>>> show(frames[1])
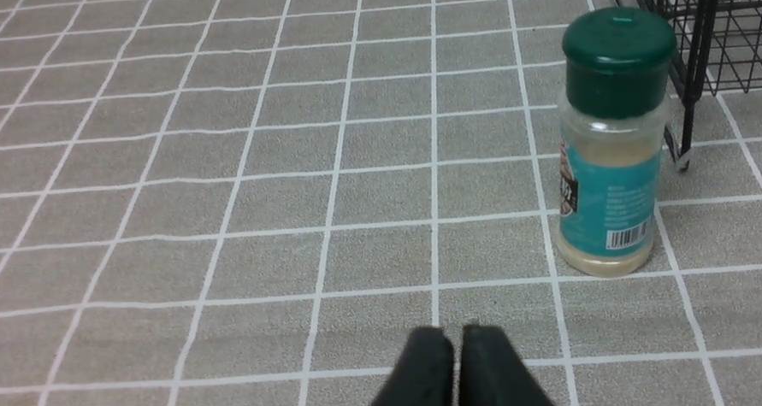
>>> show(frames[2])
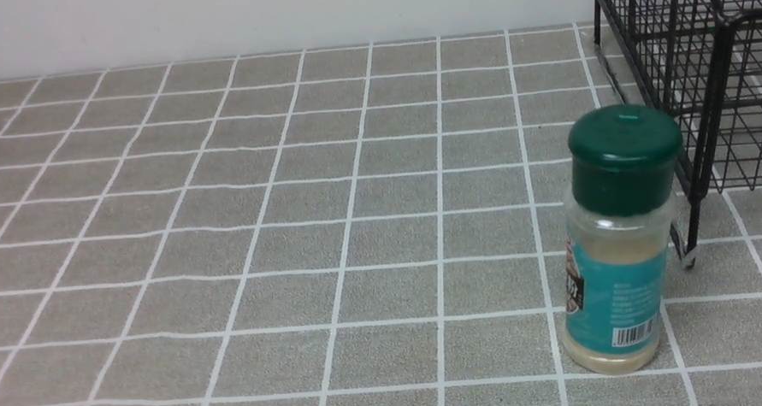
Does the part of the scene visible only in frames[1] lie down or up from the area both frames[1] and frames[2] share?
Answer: down
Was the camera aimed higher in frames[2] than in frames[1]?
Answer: yes
